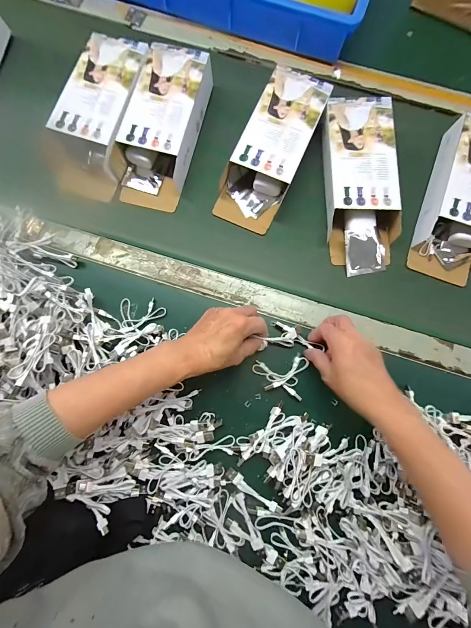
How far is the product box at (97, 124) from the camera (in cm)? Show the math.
Edges: (108, 36), (73, 194)
True span ≈ 26.0 cm
Span in pixels = √((108 − 73)² + (194 − 36)²) = 162 px
Focal length ≈ 280 px
Depth = focal length × true span ÷ span in pixels = 280 × 26.0 ÷ 162 = 44.9 cm
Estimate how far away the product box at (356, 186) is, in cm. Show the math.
Edges: (356, 97), (366, 273)
True span ≈ 27.2 cm
Span in pixels = √((366 − 356)² + (273 − 97)²) = 176 px
Depth = focal length × true span ÷ span in pixels = 280 × 27.2 ÷ 176 = 43.3 cm
